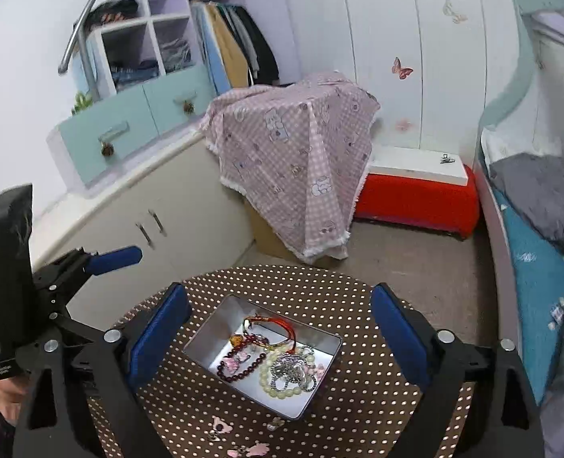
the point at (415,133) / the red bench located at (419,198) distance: 42.7 centimeters
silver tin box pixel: (278,404)
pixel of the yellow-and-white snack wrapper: can't see any yellow-and-white snack wrapper
